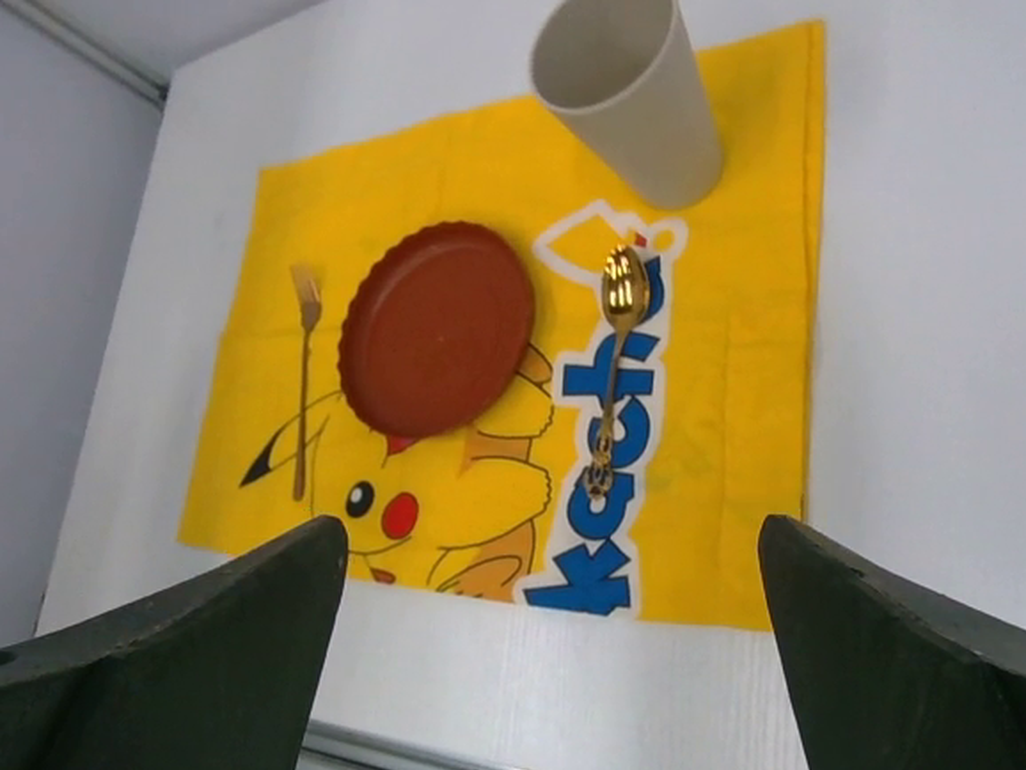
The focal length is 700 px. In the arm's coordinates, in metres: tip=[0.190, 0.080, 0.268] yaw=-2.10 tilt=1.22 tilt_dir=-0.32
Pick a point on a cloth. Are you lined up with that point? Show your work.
Cloth: at (480, 510)
Spot straight below the gripper: (791, 596)
Offset right in the picture: about -0.203 m
Offset up in the picture: about 0.063 m
Picture right, in the arm's axes = (cos(yaw), sin(yaw)) = (cos(-2.10), sin(-2.10)) = (-0.505, -0.863)
Picture up, in the arm's axes = (-sin(yaw), cos(yaw)) = (0.863, -0.505)
Move = offset right * picture right + offset up * picture up = -0.203 * (-0.505, -0.863) + 0.063 * (0.863, -0.505) = (0.157, 0.143) m
Goal = tip + move = (0.190, 0.080) + (0.157, 0.143) = (0.347, 0.223) m
Length of the move = sqrt(0.157^2 + 0.143^2) = 0.212 m
Lined up (within 0.02 m)? 0.212 >= 0.02, so no
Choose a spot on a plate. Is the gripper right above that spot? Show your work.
Plate: at (439, 314)
Spot straight below the gripper: (791, 596)
Offset right in the picture: about -0.246 m
Offset up in the picture: about 0.218 m
Picture right, in the arm's axes = (cos(yaw), sin(yaw)) = (cos(-2.10), sin(-2.10)) = (-0.505, -0.863)
Picture up, in the arm's axes = (-sin(yaw), cos(yaw)) = (0.863, -0.505)
Move = offset right * picture right + offset up * picture up = -0.246 * (-0.505, -0.863) + 0.218 * (0.863, -0.505) = (0.312, 0.102) m
Goal = tip + move = (0.190, 0.080) + (0.312, 0.102) = (0.502, 0.182) m
Length of the move = sqrt(0.312^2 + 0.102^2) = 0.328 m
Lined up (within 0.02 m)? 0.328 >= 0.02, so no
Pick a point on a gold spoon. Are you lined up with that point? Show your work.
Gold spoon: at (625, 291)
Spot straight below the gripper: (791, 596)
Offset right in the picture: about -0.085 m
Offset up in the picture: about 0.193 m
Picture right, in the arm's axes = (cos(yaw), sin(yaw)) = (cos(-2.10), sin(-2.10)) = (-0.505, -0.863)
Picture up, in the arm's axes = (-sin(yaw), cos(yaw)) = (0.863, -0.505)
Move = offset right * picture right + offset up * picture up = -0.085 * (-0.505, -0.863) + 0.193 * (0.863, -0.505) = (0.209, -0.024) m
Goal = tip + move = (0.190, 0.080) + (0.209, -0.024) = (0.399, 0.056) m
Length of the move = sqrt(0.209^2 + (-0.024)^2) = 0.210 m
Lined up (within 0.02 m)? 0.210 >= 0.02, so no
